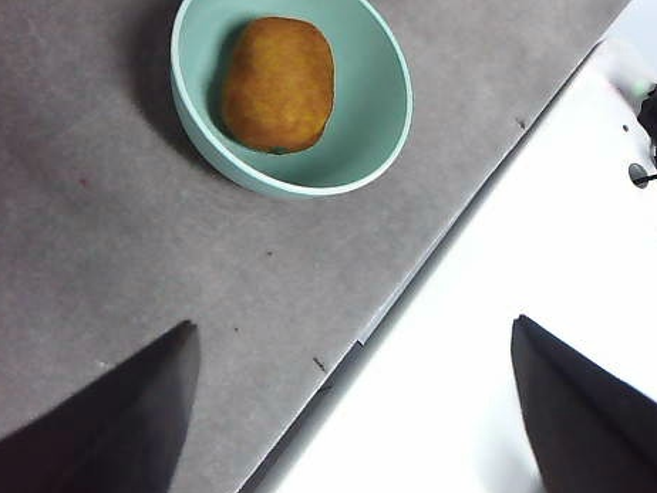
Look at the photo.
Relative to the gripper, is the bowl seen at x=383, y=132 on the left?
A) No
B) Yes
A) No
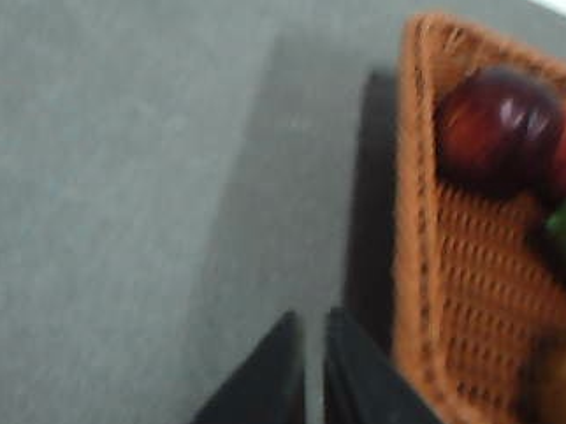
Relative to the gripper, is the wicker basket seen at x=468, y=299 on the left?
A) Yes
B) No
B) No
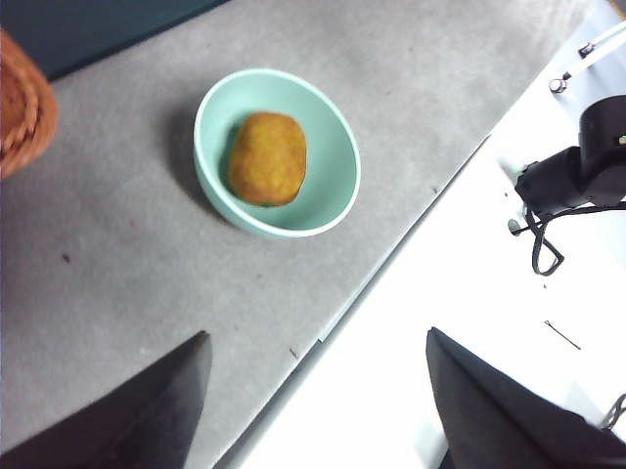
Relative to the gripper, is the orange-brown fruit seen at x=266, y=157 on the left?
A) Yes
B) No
A) Yes
